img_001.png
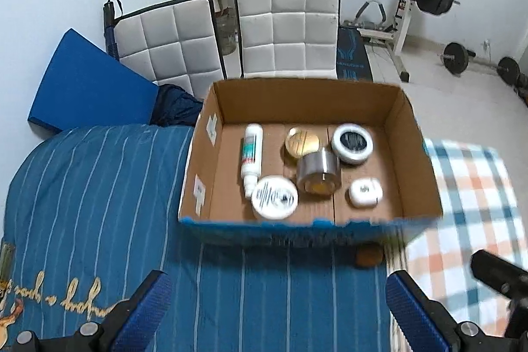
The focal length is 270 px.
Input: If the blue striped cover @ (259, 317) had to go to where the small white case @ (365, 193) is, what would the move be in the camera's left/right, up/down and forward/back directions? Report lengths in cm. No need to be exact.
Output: Right: 17 centimeters, up: 18 centimeters, forward: 5 centimeters.
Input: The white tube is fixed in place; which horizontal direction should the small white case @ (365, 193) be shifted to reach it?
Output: Left.
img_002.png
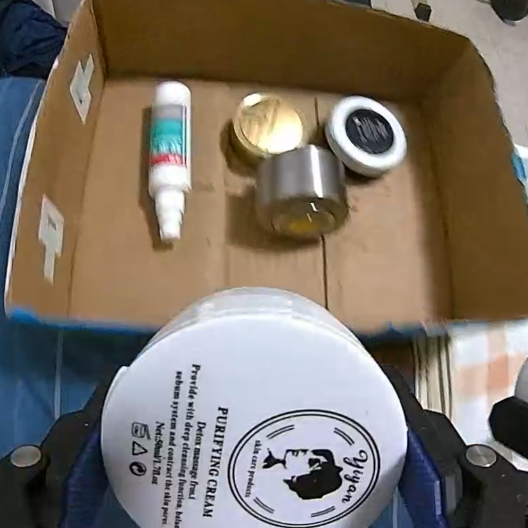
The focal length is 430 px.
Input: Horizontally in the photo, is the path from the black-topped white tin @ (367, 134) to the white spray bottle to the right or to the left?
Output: Left.
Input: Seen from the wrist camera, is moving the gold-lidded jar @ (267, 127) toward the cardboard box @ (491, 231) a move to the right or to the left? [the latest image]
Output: Right.
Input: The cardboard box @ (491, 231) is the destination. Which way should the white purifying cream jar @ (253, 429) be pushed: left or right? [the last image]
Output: Right.
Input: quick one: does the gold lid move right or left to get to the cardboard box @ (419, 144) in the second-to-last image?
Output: Right.
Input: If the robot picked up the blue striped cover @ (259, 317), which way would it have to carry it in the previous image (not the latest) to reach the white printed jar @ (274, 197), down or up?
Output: Up.
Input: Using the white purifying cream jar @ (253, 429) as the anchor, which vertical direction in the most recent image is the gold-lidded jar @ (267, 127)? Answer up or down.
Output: Up.
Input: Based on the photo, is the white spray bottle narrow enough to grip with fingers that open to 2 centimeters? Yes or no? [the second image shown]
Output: No.
